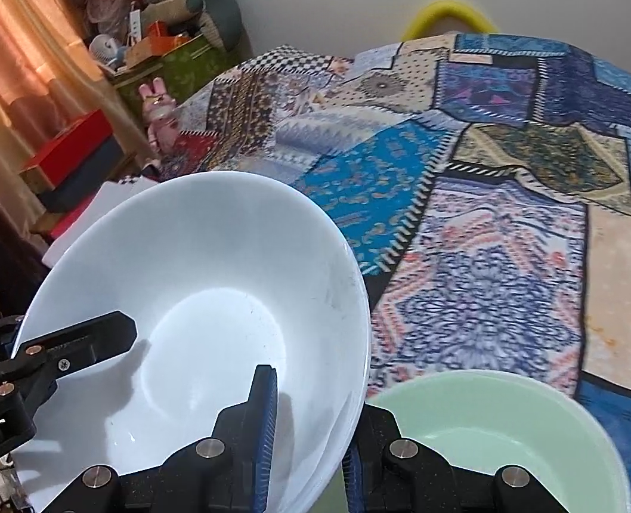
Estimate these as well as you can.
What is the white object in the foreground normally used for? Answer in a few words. Holding or serving food.
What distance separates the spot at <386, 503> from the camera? 58 mm
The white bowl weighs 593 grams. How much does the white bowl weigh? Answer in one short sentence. The white bowl weighs 593 grams.
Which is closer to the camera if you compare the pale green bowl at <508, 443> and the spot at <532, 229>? The pale green bowl at <508, 443>
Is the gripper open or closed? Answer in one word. Open
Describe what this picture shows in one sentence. Black gripper fingers are around a tilted white bowl next to a pale green bowl, with a colourful patchwork-patterned fabric and some cluttered items behind them.
